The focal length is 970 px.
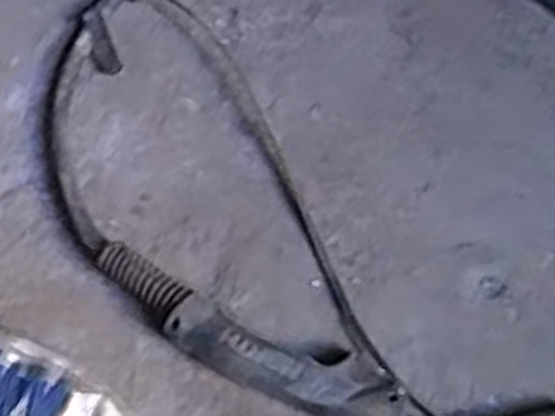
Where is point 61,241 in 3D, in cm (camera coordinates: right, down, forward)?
(-17.4, 2.7, 78.0)

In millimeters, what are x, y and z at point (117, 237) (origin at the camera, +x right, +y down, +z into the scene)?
(-128, 24, 777)

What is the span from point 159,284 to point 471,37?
1.171 ft

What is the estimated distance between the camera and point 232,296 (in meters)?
0.755

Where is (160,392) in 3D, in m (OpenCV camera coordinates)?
(-0.086, 0.136, 0.712)

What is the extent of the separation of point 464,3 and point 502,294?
28.8 centimetres

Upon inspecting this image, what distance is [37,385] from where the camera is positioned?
670 mm

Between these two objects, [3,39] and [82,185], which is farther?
[3,39]

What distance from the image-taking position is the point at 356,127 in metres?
0.818

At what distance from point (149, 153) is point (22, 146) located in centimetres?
11.3

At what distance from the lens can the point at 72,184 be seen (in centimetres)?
79.1

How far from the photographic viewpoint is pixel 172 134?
823 mm

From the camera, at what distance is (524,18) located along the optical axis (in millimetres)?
867

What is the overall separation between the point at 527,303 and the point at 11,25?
526 millimetres

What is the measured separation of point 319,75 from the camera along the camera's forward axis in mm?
855

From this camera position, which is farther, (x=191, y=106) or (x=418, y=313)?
(x=191, y=106)

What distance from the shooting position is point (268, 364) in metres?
0.686

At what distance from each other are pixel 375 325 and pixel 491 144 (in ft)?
0.630

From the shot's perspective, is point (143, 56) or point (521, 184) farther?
point (143, 56)

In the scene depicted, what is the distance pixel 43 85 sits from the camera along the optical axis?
87.0 cm
